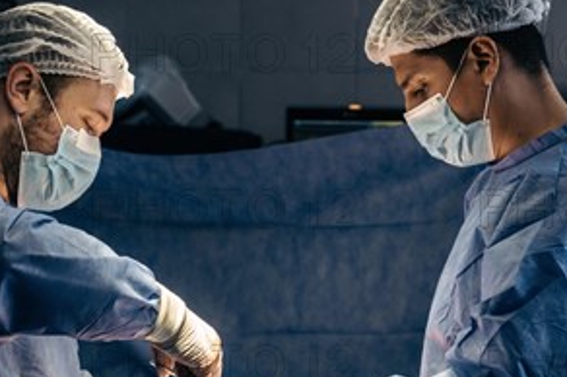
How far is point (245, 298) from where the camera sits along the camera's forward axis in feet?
9.56

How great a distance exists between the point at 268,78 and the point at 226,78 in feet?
0.51

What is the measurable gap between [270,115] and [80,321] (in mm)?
2909

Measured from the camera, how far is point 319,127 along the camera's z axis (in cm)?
405

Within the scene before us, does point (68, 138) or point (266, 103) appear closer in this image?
point (68, 138)

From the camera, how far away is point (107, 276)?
81.1 inches

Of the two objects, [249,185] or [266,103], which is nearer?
[249,185]

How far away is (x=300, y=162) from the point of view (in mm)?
2939

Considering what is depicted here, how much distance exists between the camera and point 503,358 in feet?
6.70

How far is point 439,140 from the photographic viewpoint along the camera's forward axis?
242 centimetres

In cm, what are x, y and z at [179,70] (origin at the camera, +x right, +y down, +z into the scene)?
(-36, -40, 467)

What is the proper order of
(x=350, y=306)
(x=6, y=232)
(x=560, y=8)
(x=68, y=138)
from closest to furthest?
(x=6, y=232)
(x=68, y=138)
(x=350, y=306)
(x=560, y=8)

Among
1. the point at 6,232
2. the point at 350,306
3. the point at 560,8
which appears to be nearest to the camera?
the point at 6,232

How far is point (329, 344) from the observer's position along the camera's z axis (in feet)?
9.50

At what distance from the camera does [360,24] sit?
15.9ft

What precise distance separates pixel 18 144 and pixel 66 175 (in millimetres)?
119

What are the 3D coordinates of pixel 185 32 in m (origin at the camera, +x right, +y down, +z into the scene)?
(-0.35, -0.56, 4.85)

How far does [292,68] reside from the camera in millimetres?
4913

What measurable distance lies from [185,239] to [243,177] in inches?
7.3

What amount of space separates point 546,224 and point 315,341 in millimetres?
888

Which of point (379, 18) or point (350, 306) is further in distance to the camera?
point (350, 306)

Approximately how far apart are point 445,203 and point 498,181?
586 millimetres

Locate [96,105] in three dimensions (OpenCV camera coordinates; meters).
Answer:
(-0.34, -0.15, 2.47)
